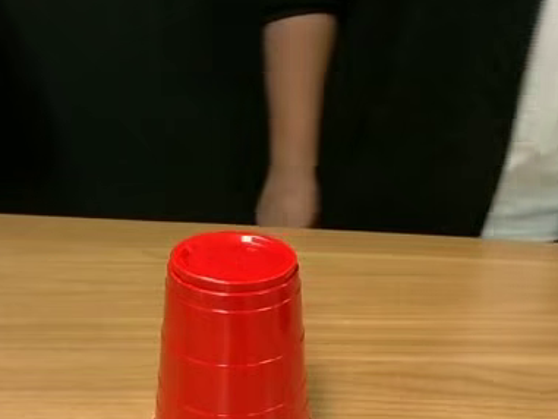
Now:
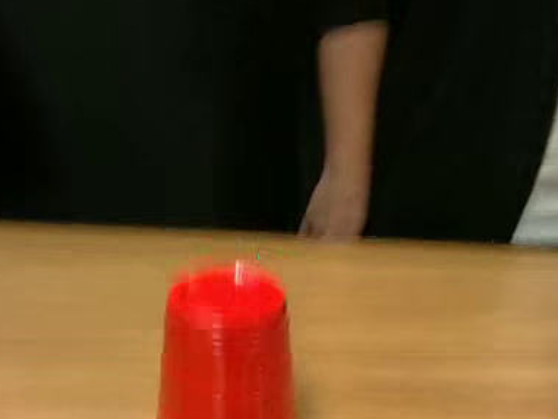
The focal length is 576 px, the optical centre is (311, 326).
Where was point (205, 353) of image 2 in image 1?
[210, 325]
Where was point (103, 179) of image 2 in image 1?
[107, 170]
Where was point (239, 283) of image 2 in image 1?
[246, 248]
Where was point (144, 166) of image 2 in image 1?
[149, 156]
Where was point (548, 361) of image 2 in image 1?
out of view
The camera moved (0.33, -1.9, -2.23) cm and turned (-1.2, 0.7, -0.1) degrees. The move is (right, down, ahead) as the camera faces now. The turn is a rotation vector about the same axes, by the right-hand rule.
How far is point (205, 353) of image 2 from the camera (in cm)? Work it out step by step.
In image 1: (210, 325)
Lens distortion: small
With the camera's turn undone = (210, 325) rotated by (1.2, -0.7, 0.1) degrees = (203, 313)
Parallax in y = 313 - 353 = -40 px
Pixels from centre = 313 - 326 = -13 px
Depth = (focal length * move down - pixels from centre * move ahead) / parallax = (576 * (-1.9) - (-13) * (-2.23)) / (-40) = (-1094.4 - 28.99) / (-40) = -1123.39 / (-40) = 28.1 cm
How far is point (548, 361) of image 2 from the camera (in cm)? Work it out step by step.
In image 1: out of view, so can't triangulate
Estimated depth: about 46.7 cm
